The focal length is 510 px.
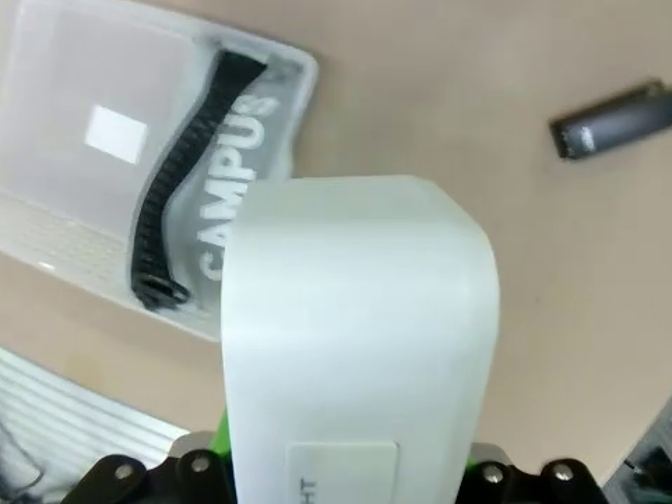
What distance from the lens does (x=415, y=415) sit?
80 millimetres

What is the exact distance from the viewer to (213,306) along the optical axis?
37.2cm

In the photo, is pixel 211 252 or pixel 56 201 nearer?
pixel 211 252

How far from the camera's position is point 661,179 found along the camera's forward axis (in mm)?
381

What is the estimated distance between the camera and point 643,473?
4.445 ft

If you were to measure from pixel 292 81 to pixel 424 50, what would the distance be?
10.7cm

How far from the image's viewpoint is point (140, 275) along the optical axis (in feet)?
1.016

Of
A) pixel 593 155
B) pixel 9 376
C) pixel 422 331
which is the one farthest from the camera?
pixel 9 376

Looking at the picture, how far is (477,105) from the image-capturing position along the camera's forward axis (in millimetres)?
370

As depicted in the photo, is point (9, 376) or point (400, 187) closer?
point (400, 187)

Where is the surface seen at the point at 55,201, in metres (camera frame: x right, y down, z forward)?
(-0.254, -0.046, 0.409)

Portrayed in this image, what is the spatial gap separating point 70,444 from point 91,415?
0.295ft

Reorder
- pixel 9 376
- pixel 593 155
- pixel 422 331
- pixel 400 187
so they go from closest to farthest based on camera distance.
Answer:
pixel 422 331, pixel 400 187, pixel 593 155, pixel 9 376

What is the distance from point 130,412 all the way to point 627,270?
25.24 inches

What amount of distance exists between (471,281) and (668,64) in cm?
41.5

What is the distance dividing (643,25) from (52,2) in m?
0.500

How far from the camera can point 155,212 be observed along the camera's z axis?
0.986 feet

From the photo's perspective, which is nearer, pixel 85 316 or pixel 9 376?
pixel 85 316

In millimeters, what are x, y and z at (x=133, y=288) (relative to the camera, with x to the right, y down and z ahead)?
(-134, 24, 317)

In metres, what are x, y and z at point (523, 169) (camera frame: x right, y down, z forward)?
(0.151, -0.066, 0.385)

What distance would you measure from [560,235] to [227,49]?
0.301 m

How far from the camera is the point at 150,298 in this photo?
322 mm

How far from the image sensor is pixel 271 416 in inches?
3.06
